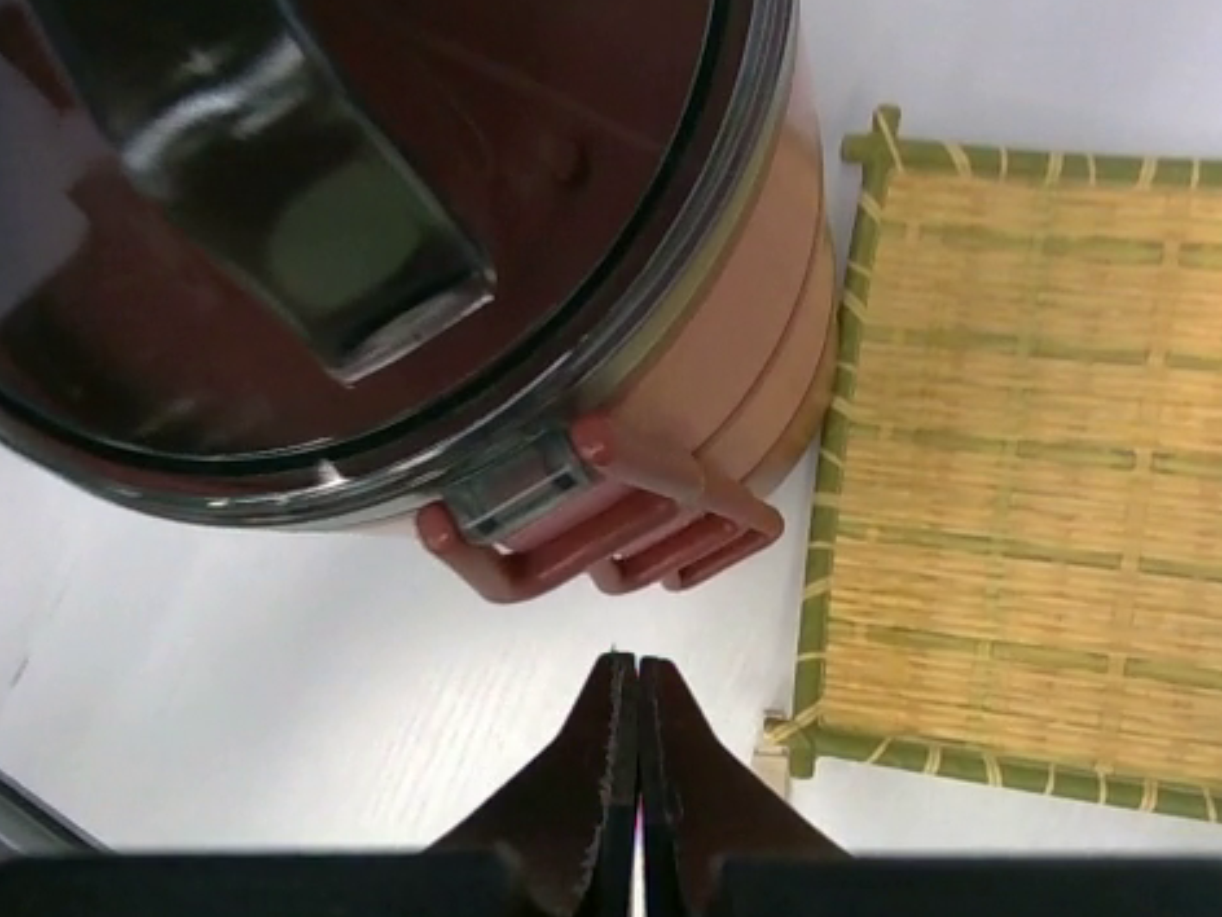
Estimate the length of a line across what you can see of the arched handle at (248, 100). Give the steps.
Real span ~ 2.3 cm
Opposite edges: (133, 182), (319, 50)
Span in the image = sqrt((319 - 133)**2 + (182 - 50)**2) = 228 px
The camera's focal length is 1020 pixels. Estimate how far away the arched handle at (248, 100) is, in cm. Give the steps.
Depth = focal length * real span / span in the image = 1020 * 2.3 / 228 = 10.3 cm
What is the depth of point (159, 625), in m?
0.416
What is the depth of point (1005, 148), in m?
0.339
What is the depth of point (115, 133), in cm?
9.9
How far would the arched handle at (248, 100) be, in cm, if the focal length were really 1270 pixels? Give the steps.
Depth = focal length * real span / span in the image = 1270 * 2.3 / 228 = 12.8 cm
